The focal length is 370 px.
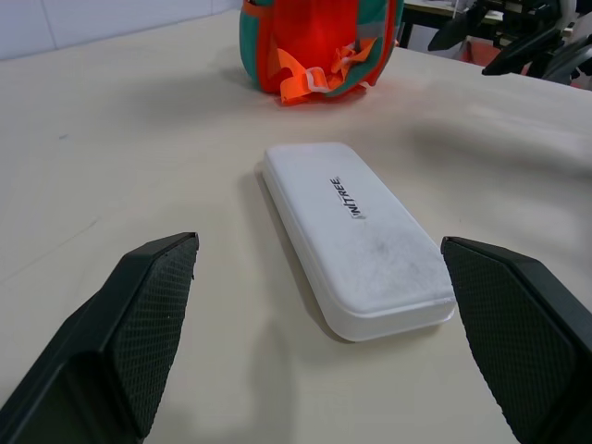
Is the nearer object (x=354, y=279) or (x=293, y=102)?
(x=354, y=279)

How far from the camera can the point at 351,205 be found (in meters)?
0.231

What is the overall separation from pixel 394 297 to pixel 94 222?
0.663 ft

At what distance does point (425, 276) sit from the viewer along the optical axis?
187 millimetres

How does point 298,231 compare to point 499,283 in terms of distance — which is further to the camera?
point 298,231

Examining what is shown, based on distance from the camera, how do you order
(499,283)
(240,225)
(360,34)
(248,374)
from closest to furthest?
(499,283), (248,374), (240,225), (360,34)

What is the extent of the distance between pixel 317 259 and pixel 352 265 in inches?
0.74

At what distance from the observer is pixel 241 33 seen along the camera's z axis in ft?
1.401

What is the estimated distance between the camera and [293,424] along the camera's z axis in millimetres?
161

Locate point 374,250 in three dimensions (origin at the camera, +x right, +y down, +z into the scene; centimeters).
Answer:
(4.2, 1.5, 20.0)

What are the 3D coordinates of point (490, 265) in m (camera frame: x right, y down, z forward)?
(0.042, 0.009, 0.079)

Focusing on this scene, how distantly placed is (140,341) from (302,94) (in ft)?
1.369

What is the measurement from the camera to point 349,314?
0.173 metres

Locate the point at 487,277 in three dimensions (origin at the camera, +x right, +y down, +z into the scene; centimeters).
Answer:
(4.2, 1.2, 8.0)

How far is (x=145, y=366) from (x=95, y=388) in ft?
0.034

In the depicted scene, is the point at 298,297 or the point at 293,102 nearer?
the point at 298,297

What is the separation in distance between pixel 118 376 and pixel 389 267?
0.501 ft

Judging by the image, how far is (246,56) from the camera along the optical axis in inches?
17.24

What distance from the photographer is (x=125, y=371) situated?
0.200 feet

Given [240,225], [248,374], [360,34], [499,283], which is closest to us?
[499,283]

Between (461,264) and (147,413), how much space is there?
7.9 cm

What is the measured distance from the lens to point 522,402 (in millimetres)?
68

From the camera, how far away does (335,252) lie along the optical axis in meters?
0.197
